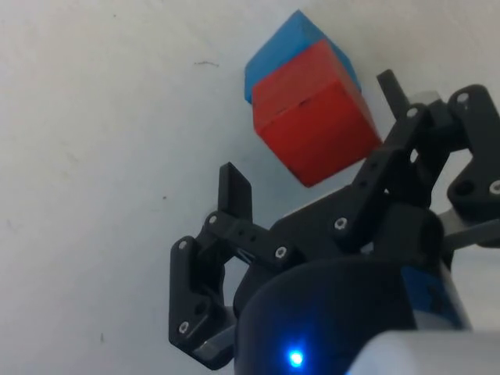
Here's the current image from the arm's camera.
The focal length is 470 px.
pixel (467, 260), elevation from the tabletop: 0 millimetres
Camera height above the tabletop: 304 millimetres
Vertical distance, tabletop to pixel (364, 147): 100 millimetres
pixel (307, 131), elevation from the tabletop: 101 millimetres
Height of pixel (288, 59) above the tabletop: 50 millimetres
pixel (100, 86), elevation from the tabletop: 0 millimetres
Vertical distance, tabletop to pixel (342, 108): 101 millimetres
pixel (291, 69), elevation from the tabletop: 64 millimetres
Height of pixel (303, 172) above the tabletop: 100 millimetres
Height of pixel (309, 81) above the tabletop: 87 millimetres
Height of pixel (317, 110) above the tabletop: 101 millimetres
